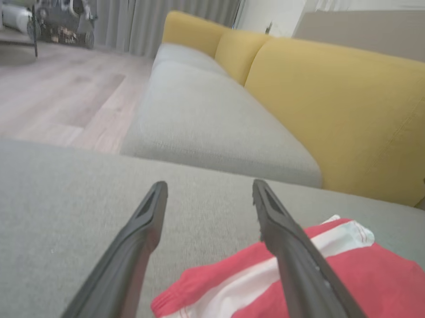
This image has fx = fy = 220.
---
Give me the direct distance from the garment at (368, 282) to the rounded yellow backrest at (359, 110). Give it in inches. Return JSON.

{"value_in": 21.5}

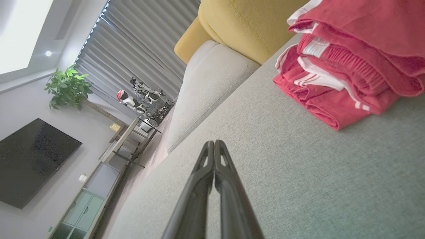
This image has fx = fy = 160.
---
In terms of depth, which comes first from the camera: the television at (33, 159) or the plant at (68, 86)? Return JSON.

{"value": "television"}

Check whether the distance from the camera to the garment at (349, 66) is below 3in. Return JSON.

{"value": false}

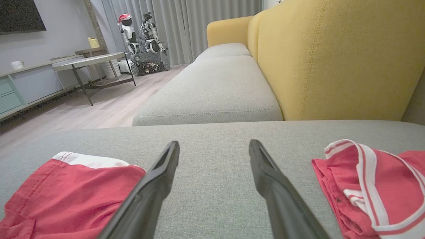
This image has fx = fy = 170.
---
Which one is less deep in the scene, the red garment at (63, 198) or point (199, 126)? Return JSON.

{"value": "red garment at (63, 198)"}

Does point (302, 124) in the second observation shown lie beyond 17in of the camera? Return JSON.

{"value": false}

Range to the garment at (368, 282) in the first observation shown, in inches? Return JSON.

{"value_in": 8.3}

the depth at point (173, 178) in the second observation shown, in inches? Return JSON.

{"value_in": 15.4}

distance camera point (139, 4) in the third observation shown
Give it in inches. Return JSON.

{"value_in": 134.2}

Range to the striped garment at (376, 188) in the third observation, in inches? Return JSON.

{"value_in": 7.1}

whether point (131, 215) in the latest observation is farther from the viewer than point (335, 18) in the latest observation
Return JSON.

{"value": false}

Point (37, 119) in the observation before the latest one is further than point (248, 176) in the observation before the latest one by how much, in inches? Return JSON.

{"value_in": 86.9}

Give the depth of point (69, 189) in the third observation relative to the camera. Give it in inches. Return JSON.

{"value_in": 8.1}

